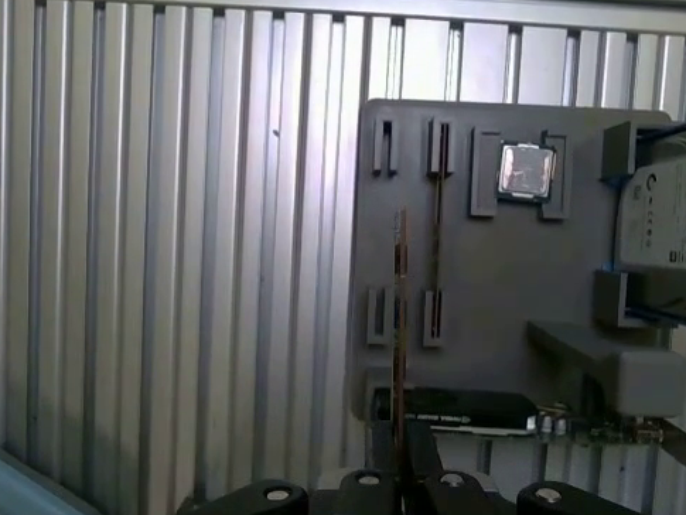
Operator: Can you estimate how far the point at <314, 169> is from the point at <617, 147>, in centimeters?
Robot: 19.2 cm or so.
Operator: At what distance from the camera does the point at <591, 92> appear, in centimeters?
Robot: Close to 36.7 cm.
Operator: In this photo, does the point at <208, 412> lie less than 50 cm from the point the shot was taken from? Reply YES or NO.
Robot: YES
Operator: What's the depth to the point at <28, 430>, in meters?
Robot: Roughly 0.391 m.
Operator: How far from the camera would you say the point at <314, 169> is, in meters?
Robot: I'd estimate 0.375 m.
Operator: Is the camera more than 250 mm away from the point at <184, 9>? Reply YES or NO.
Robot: YES
